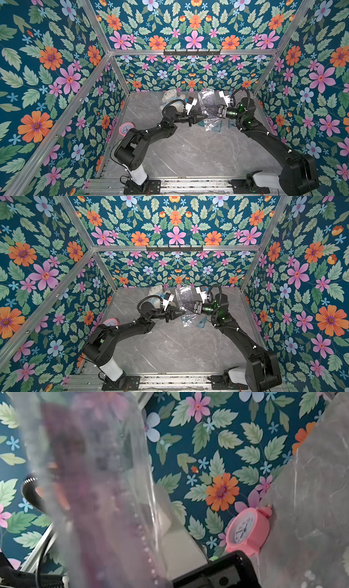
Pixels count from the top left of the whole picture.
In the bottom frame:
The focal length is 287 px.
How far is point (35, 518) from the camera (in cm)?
74.5
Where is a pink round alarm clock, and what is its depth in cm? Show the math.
Location: (245, 531)
Edges: (226, 527), (269, 532)
Size in pixels = sqrt((269 - 226)^2 + (532 - 527)^2) = 43 px
Actual size ≈ 10.7 cm
Depth = focal length * actual size / size in pixels = 287 * 10.7 / 43 = 71.4 cm
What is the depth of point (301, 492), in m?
0.64
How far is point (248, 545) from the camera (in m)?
0.64
